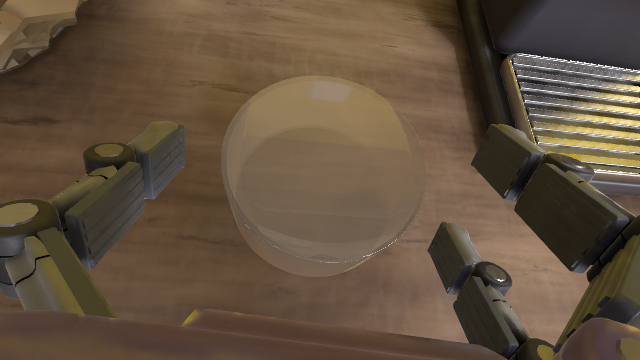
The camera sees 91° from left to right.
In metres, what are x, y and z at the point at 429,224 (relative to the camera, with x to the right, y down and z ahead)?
(0.071, 0.029, 0.204)

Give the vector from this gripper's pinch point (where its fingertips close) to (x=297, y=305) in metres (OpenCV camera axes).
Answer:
(-0.015, 0.074, 0.026)

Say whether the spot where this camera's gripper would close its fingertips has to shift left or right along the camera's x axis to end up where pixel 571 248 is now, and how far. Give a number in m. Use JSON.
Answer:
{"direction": "right", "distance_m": 0.069}

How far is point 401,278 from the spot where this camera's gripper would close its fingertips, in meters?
0.088

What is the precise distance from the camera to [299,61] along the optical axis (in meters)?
0.244

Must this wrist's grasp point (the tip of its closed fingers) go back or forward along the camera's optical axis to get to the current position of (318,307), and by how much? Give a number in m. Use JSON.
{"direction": "forward", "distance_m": 0.027}

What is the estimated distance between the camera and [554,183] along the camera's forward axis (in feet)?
0.317

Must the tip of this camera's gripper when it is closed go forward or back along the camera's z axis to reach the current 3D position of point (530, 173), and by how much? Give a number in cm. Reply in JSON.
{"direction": "back", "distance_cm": 3.4}

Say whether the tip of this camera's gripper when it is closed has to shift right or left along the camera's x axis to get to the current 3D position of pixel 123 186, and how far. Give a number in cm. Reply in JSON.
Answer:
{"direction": "left", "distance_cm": 6.3}

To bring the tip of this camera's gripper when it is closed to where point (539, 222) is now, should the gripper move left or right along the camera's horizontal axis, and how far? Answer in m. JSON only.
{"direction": "right", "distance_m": 0.068}

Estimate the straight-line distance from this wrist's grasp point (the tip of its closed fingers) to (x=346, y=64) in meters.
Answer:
0.137

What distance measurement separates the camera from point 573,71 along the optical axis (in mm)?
242

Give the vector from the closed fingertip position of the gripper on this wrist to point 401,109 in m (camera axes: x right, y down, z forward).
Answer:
(0.060, -0.050, 0.093)

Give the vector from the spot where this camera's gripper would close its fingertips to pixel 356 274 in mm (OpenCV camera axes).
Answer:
(19, 60, 37)

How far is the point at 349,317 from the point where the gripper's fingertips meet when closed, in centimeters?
8.6

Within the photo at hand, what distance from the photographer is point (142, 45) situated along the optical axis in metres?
0.227

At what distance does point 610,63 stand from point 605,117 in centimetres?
6.3

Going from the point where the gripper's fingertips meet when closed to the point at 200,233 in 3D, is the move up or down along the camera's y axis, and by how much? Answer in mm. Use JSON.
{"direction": "down", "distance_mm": 35}

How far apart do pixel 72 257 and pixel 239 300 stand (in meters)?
0.112
